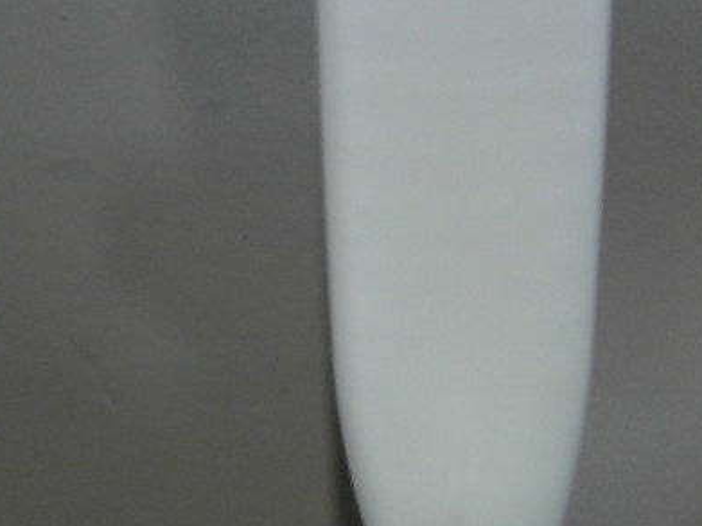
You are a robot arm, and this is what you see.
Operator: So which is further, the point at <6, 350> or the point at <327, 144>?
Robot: The point at <6, 350>.
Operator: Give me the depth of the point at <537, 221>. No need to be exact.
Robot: ~5 inches.
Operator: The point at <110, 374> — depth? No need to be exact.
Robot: ~10 inches.
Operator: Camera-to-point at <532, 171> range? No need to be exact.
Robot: ~5 inches.
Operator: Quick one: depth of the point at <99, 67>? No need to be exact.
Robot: ~10 inches.
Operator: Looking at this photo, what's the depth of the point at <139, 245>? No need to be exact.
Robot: ~10 inches.
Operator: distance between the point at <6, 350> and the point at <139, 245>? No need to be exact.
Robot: ~2 inches.
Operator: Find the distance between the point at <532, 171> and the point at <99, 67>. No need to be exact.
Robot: ~6 inches.
